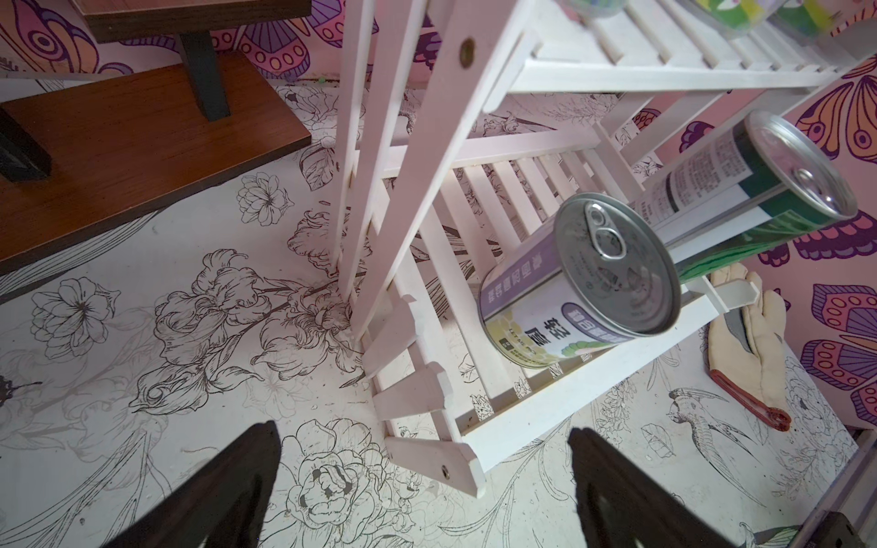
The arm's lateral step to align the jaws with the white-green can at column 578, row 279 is 7.1 centimeters right.
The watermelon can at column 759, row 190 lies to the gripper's right.
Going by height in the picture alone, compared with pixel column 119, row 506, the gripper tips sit higher.
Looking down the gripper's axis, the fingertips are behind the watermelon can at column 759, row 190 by 10.7 centimeters.
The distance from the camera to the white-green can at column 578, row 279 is 14.2 centimeters.
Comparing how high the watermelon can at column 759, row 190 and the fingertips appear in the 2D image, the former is higher.
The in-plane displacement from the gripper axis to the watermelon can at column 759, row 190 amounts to 18.5 centimeters right and 4.7 centimeters up.
